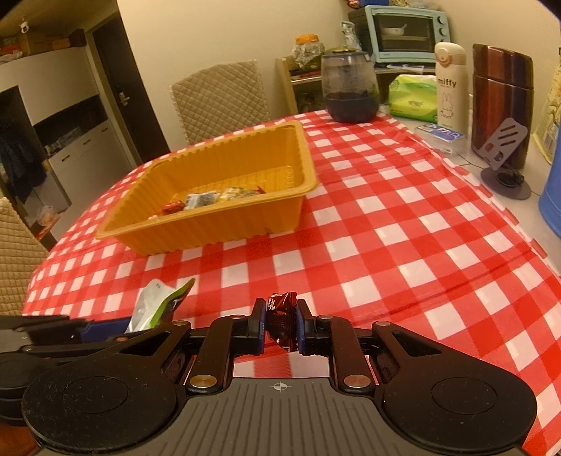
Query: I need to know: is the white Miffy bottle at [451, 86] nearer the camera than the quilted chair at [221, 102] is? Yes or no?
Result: Yes
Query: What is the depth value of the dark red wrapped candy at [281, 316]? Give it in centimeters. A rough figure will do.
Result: In this image, the depth of the dark red wrapped candy at [281, 316] is roughly 12 cm.
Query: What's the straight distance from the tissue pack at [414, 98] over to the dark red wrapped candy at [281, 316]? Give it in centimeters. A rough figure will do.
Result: The real-world distance between the tissue pack at [414, 98] and the dark red wrapped candy at [281, 316] is approximately 58 cm.
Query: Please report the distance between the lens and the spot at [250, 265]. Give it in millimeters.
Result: The range from the camera to the spot at [250, 265] is 265 mm.
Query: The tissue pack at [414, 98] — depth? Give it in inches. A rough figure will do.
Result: Looking through the camera, the tissue pack at [414, 98] is about 18 in away.
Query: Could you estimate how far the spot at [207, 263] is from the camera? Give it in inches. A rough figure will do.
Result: The camera is separated from the spot at [207, 263] by 11 in.
